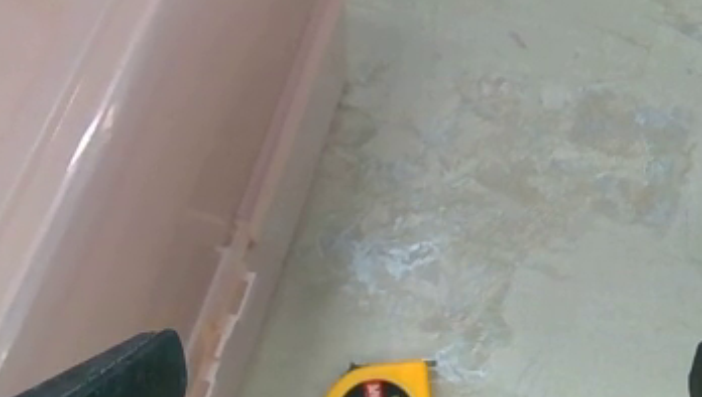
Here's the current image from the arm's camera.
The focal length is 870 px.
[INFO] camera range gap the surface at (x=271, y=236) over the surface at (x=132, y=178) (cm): 10.9
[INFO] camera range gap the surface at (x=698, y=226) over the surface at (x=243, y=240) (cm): 9.7
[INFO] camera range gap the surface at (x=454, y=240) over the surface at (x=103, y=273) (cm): 18.5
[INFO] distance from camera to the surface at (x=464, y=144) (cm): 50.2
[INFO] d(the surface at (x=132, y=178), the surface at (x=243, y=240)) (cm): 7.7
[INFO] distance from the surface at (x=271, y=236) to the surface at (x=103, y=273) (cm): 12.3
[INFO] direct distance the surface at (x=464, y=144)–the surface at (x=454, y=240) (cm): 6.0
